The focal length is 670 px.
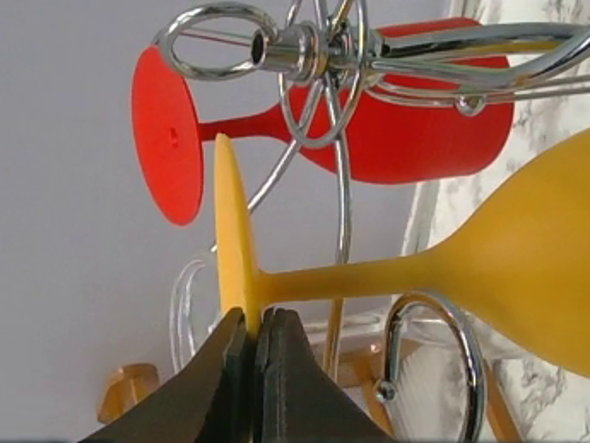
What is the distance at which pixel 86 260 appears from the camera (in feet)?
1.849

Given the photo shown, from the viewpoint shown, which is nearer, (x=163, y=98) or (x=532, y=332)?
(x=532, y=332)

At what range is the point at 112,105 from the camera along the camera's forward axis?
20.98 inches

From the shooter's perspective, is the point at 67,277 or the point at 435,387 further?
the point at 435,387

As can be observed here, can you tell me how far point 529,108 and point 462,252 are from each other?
420mm

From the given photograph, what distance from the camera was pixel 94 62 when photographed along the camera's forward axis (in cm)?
51.7

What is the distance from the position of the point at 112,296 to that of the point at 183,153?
341mm

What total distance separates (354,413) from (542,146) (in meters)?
0.493

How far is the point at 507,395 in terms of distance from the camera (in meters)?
0.569

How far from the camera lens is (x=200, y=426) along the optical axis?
0.081m

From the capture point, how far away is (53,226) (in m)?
0.542

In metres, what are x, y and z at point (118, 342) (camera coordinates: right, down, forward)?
(-0.158, 0.109, 0.599)

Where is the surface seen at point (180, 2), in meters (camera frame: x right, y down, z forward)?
(-0.090, -0.172, 0.532)

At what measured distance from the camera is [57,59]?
50.5cm

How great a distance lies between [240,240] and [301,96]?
177 millimetres

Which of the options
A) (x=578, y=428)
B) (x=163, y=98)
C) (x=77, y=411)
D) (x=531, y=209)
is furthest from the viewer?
(x=77, y=411)

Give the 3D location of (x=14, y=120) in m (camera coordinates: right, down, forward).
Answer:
(-0.211, -0.076, 0.504)

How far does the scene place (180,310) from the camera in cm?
60.4

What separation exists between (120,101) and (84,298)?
17.1 centimetres

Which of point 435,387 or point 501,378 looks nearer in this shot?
point 501,378

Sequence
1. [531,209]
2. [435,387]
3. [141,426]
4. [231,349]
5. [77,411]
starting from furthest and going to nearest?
1. [435,387]
2. [77,411]
3. [531,209]
4. [231,349]
5. [141,426]

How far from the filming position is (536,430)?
543 millimetres

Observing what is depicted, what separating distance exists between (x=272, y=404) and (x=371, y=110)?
0.777 feet
